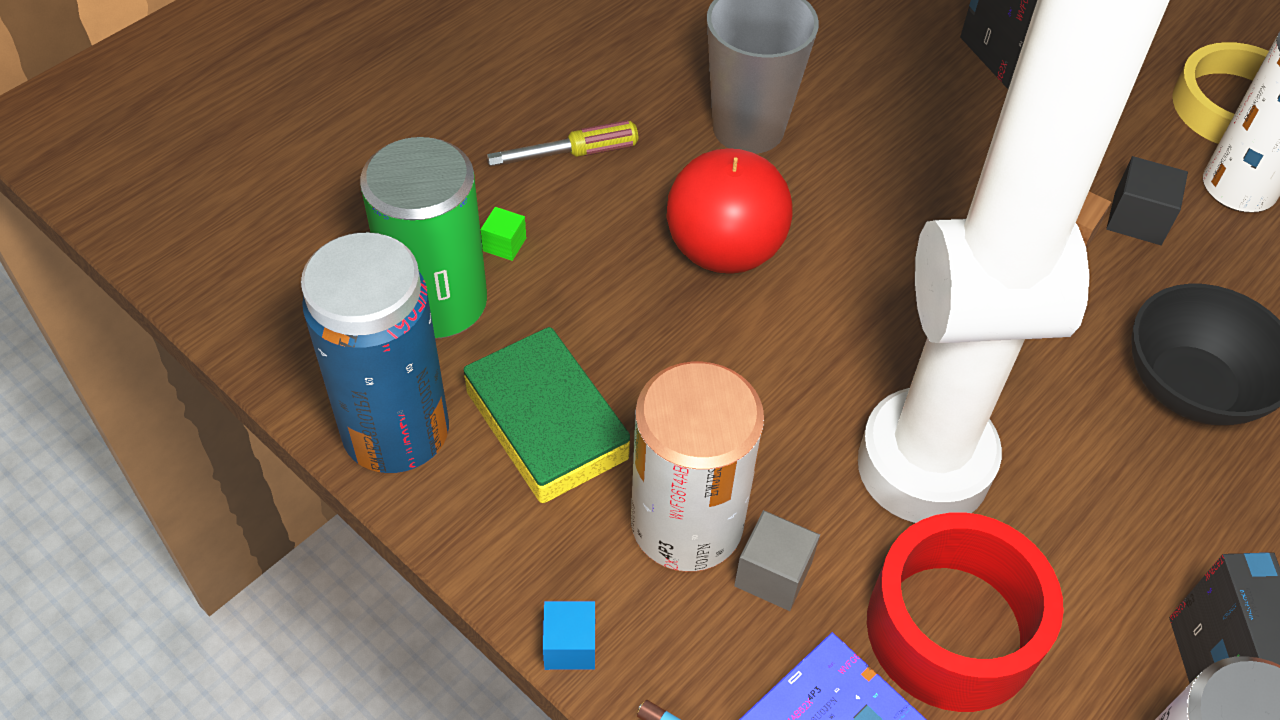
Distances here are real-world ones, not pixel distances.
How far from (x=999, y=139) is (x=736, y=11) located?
0.385 metres

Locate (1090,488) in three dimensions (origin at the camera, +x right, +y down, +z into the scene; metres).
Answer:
(0.273, 0.078, 0.781)

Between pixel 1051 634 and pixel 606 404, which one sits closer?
pixel 1051 634

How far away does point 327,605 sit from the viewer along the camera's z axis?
160.9cm

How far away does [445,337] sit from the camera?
32.66 inches

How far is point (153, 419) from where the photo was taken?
129.8 cm

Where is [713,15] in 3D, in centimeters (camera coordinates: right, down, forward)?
(5.0, -23.6, 88.3)

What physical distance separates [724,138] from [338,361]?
37.5cm

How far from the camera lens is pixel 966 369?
0.662m

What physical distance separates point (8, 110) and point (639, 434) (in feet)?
1.923

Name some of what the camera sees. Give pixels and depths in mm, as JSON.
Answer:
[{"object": "cup", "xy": [753, 79], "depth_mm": 871}, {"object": "cube", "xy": [569, 636], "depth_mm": 687}]

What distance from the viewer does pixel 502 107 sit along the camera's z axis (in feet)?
3.152

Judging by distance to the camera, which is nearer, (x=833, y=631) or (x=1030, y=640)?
(x=1030, y=640)

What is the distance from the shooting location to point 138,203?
89.5 cm

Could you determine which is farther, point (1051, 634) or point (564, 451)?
point (564, 451)

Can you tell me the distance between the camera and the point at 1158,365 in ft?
2.729

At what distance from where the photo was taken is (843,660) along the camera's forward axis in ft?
2.238

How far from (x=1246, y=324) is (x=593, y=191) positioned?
1.446ft
